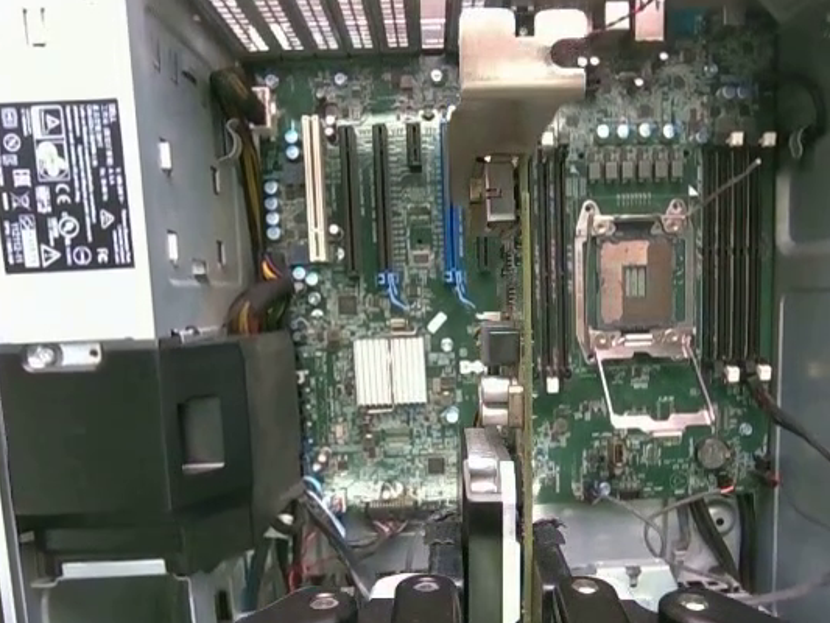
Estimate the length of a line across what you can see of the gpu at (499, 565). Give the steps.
Physical size ≈ 1.1 cm
Edge pixels: (465, 567), (519, 565)
Size in pixels = √((519 - 465)² + (567 - 565)²) = 54 px
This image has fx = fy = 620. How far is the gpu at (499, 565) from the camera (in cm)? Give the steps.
Distance = focal length × physical size / size in pixels = 620 × 1.1 / 54 = 12.6 cm
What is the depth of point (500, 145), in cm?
12.9
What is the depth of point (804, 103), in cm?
35.7
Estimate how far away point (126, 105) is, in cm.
23.3
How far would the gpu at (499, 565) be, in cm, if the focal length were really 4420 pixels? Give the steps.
Distance = focal length × physical size / size in pixels = 4420 × 1.1 / 54 = 90.0 cm
